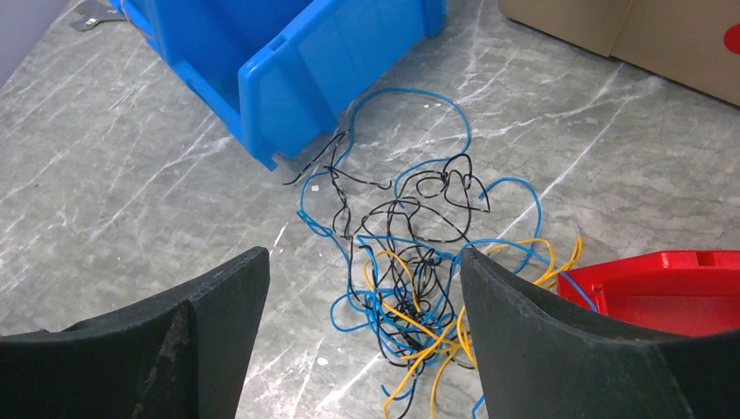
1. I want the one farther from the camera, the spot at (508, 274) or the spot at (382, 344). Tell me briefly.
The spot at (382, 344).
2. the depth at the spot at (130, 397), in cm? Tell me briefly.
Estimated at 6.6 centimetres.
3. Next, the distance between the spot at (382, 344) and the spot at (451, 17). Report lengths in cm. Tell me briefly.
About 30.1 centimetres, straight-line.
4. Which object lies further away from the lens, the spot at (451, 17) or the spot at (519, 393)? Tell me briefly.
Farther: the spot at (451, 17)
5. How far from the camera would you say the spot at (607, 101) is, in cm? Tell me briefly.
Maybe 29.5 centimetres.
